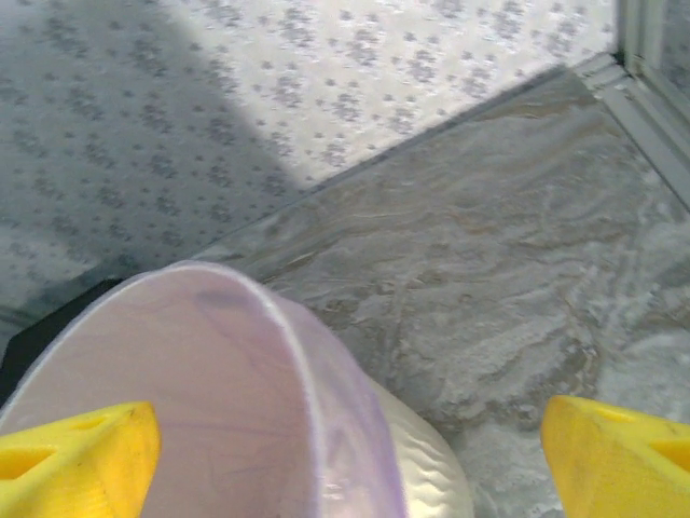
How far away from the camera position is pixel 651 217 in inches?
16.75

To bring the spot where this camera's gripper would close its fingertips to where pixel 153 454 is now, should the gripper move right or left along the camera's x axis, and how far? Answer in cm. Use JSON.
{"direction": "left", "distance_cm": 4.4}

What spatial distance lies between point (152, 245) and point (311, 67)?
0.456 m

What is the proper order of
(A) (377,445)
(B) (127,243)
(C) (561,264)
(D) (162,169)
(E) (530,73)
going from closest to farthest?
(A) (377,445)
(C) (561,264)
(E) (530,73)
(D) (162,169)
(B) (127,243)

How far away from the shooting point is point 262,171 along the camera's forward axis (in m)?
0.675

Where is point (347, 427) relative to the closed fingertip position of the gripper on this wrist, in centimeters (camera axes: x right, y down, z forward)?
(-0.1, 3.6, 8.4)

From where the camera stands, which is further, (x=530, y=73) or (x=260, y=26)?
(x=530, y=73)

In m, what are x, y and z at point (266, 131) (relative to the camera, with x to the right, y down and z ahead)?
(-0.117, -0.188, 0.616)

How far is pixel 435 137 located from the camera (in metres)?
0.625

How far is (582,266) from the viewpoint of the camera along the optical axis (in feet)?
1.428

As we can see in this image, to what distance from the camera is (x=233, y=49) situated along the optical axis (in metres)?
0.515

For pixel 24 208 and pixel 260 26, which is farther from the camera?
pixel 24 208

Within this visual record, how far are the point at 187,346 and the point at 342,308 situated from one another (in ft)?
0.861

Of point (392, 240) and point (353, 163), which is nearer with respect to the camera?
point (392, 240)

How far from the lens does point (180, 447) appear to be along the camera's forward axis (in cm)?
37.2

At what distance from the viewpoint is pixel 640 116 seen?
505mm

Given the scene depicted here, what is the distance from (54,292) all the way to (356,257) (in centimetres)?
68.7

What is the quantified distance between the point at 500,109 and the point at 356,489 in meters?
0.565

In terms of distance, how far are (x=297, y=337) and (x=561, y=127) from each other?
492 millimetres

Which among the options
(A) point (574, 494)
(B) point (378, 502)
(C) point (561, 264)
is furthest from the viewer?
(C) point (561, 264)

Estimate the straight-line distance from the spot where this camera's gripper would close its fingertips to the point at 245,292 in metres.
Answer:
0.147

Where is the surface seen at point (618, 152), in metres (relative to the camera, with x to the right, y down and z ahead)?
(0.310, -0.122, 0.476)

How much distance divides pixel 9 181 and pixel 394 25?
60.8 cm

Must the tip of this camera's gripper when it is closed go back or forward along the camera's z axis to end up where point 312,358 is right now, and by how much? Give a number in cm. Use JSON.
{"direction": "forward", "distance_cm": 9.2}

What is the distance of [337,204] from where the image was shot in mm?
657

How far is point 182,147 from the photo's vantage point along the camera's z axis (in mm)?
620

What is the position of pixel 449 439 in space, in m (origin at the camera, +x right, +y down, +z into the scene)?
(0.102, 0.180, 0.419)
